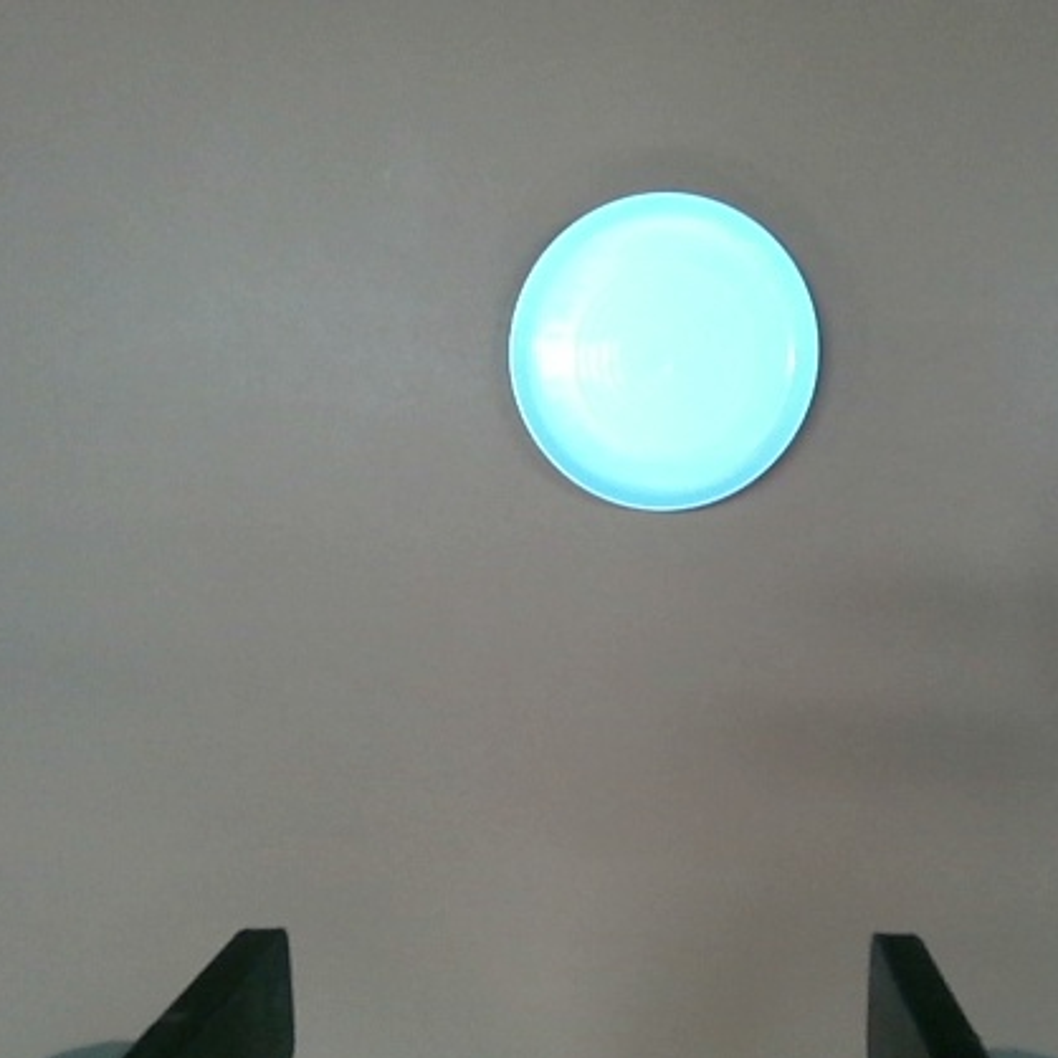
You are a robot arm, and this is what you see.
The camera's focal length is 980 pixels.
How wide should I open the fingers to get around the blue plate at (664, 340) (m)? about 0.184 m
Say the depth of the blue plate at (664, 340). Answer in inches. about 23.4 in
